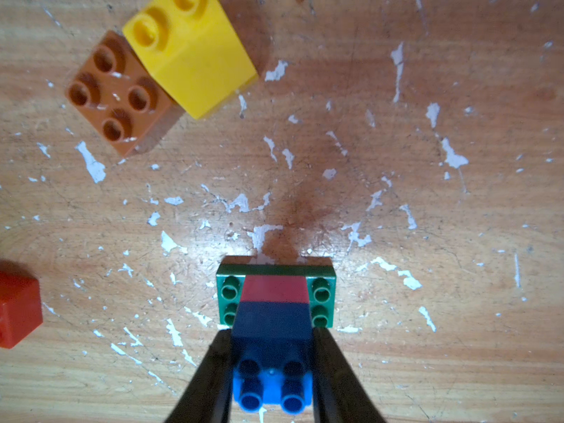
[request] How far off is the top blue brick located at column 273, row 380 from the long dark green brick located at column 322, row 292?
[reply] Approx. 5.1 centimeters
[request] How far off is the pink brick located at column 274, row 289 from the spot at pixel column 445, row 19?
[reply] Approx. 12.5 centimeters
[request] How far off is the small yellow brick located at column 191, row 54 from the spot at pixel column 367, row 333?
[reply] Approx. 15.8 centimeters
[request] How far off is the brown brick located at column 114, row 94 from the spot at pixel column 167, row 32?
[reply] Approx. 3.2 centimeters
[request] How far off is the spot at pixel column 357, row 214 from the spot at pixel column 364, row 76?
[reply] Approx. 5.8 centimeters
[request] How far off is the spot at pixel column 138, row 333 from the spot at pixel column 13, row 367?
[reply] Approx. 10.2 centimeters
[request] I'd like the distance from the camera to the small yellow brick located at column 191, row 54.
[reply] Approx. 7.7 centimeters
